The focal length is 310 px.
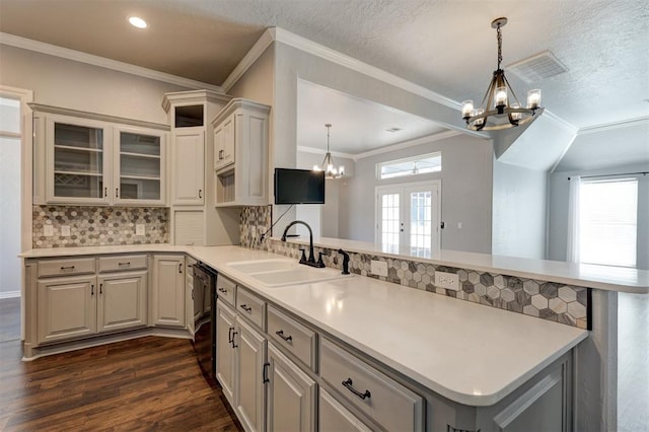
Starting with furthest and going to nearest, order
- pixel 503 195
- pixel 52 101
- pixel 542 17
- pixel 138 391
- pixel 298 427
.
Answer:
pixel 503 195
pixel 52 101
pixel 542 17
pixel 138 391
pixel 298 427

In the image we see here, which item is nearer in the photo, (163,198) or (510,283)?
(510,283)

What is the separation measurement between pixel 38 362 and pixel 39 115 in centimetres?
222

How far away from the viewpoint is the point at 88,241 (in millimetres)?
3305

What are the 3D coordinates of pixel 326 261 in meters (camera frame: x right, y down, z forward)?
(0.01, 0.31, 2.13)

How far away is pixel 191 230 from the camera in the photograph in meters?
3.44

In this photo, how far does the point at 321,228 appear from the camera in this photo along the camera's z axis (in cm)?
790

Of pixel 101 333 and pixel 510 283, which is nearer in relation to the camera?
pixel 510 283

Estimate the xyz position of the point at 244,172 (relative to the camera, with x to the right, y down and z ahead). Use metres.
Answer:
(-0.74, -0.40, 2.82)

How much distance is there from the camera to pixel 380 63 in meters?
3.32

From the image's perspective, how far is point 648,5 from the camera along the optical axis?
2.44 meters

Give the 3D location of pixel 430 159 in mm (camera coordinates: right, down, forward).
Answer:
(2267, -1204, 6527)

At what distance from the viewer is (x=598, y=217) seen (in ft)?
19.8

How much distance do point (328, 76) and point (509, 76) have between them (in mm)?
2287

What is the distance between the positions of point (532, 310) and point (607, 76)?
408 centimetres

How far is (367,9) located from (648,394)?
11.2 feet

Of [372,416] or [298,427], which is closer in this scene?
[372,416]

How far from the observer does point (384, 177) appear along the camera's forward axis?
7352 millimetres

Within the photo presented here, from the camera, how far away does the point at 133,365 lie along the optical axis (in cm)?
255

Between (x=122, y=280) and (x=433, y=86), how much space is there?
13.8 feet

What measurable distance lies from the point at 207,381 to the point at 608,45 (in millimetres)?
4724

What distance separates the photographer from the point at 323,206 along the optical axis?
8133 mm

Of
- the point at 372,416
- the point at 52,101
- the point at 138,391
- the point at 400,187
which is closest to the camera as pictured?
the point at 372,416
